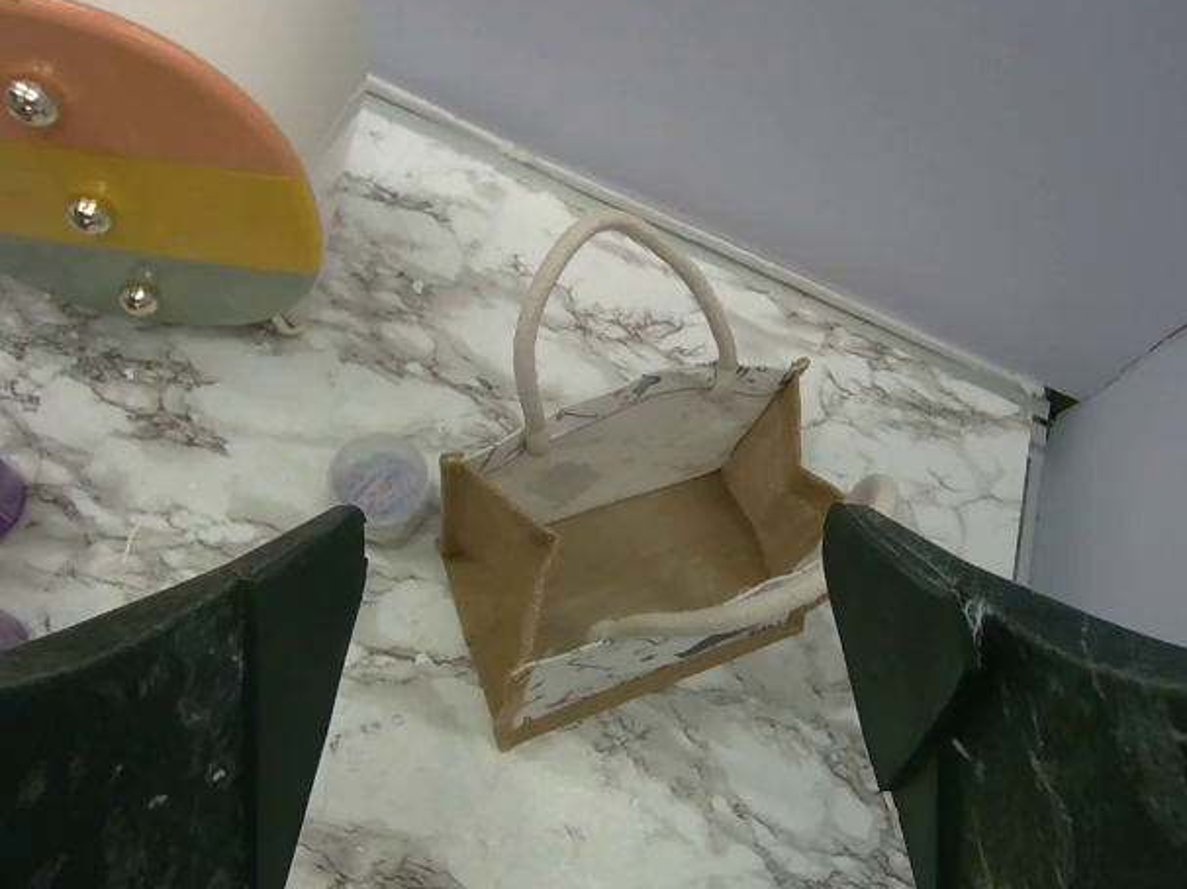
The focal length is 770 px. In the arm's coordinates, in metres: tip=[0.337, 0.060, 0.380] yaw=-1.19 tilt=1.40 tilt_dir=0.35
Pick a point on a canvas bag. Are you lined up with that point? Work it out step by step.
Canvas bag: pixel (629, 541)
Spot straight below the gripper: (488, 748)
Offset right in the picture ≈ 0.086 m
Offset up in the picture ≈ 0.135 m
Picture right, in the arm's axes = (cos(yaw), sin(yaw)) = (cos(-1.19), sin(-1.19)) = (0.372, -0.928)
Picture up, in the arm's axes = (-sin(yaw), cos(yaw)) = (0.928, 0.372)
Move = offset right × picture right + offset up × picture up = 0.086 × (0.372, -0.928) + 0.135 × (0.928, 0.372) = (0.157, -0.030) m
Goal = tip + move = (0.337, 0.060) + (0.157, -0.030) = (0.494, 0.030) m
Distance to move = √(0.157² + (-0.030)²) = 0.160 m
Lined up (within 0.02 m)? 0.160 ≥ 0.02, so no
